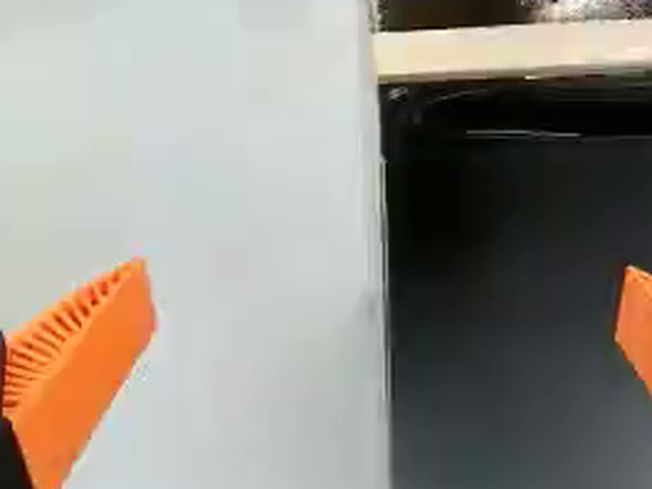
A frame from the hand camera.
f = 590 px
(1) How far would I have to move to get from the spot at pixel (527, 75) to the spot at pixel (287, 104) in a straight line, in inches? Digits only.
Solution: 54.0
(2) Which of these is closer to the viewer: the spot at pixel (174, 112) or the spot at pixel (628, 230)?
Solution: spot at pixel (628, 230)
(3) Find the depth of the spot at pixel (566, 109). Answer in inches. Digits only.
Solution: 13.0
(4) How far is the spot at pixel (65, 169) from me, looking through this camera, in inches? Digits only.
Solution: 60.8
